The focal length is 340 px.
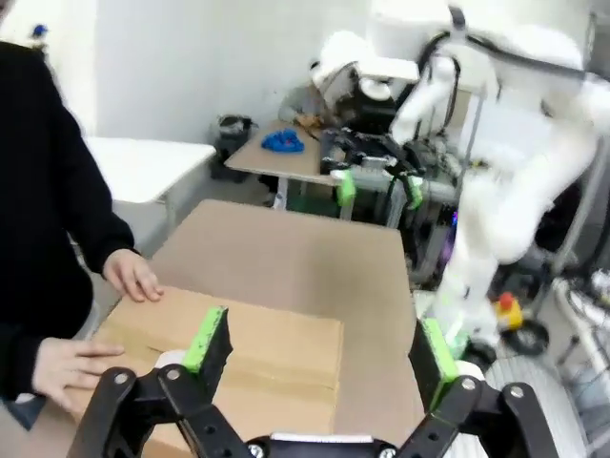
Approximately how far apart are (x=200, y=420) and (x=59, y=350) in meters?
0.468

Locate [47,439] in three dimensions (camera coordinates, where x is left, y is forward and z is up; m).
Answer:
(0.438, 0.382, -0.318)

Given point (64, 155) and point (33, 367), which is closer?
point (33, 367)

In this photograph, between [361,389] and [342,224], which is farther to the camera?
[342,224]

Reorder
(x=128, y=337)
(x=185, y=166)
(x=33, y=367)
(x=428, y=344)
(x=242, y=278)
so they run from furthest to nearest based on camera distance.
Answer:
(x=185, y=166) > (x=242, y=278) > (x=128, y=337) > (x=33, y=367) > (x=428, y=344)

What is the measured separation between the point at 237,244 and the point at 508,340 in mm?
768

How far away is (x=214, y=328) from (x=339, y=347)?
19.20 inches

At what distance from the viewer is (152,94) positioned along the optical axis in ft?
6.458

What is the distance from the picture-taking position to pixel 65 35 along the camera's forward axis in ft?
4.410

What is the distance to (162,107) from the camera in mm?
2103

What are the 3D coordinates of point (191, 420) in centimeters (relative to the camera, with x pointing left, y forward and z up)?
(3.2, 7.9, -4.5)

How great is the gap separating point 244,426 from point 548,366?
2.456ft

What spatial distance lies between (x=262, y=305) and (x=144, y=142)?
1.309 metres

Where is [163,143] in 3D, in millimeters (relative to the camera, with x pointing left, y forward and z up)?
(732, 1541, 508)

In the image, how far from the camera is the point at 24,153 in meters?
0.408

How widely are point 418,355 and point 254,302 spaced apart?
1.958ft

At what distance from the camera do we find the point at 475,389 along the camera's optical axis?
0.297ft

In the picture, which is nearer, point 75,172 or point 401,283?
point 75,172

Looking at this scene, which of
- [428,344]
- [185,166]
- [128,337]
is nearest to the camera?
[428,344]

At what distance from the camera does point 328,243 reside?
36.87 inches

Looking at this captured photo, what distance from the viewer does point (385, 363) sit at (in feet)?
1.921

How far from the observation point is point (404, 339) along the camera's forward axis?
634 millimetres

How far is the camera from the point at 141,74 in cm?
180.4
